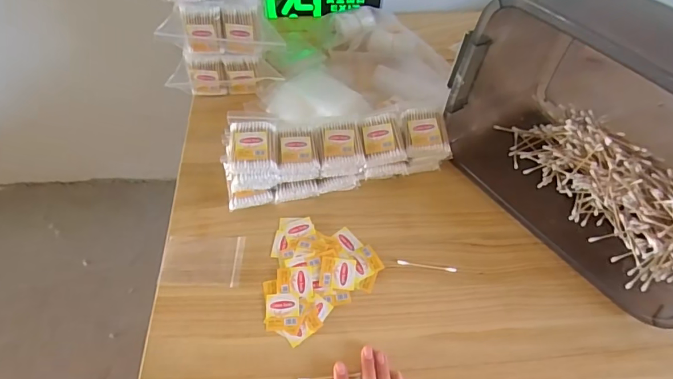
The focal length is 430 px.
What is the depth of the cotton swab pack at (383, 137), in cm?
58.4
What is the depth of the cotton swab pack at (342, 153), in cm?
58.6
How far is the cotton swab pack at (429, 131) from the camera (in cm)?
59.2
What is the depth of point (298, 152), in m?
0.569
